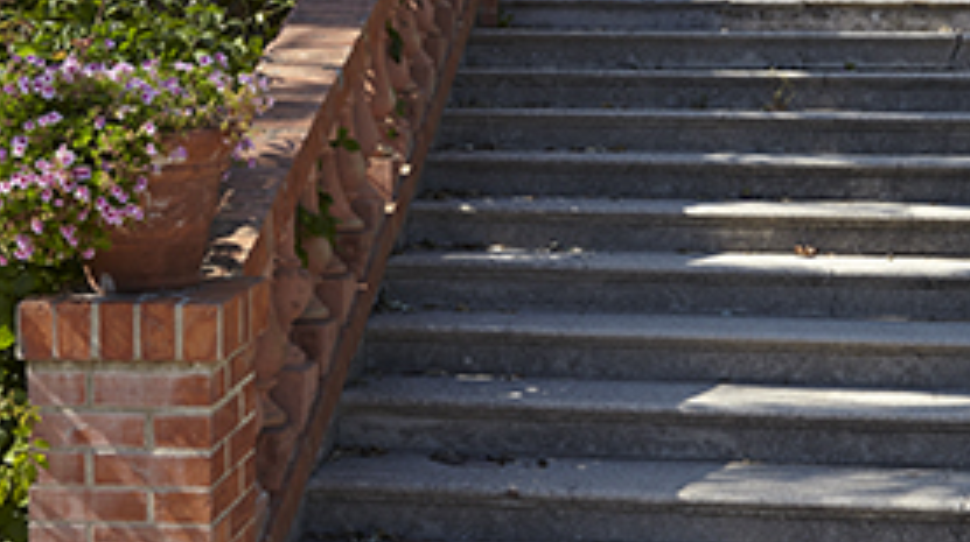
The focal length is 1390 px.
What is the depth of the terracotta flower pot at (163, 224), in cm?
251.8
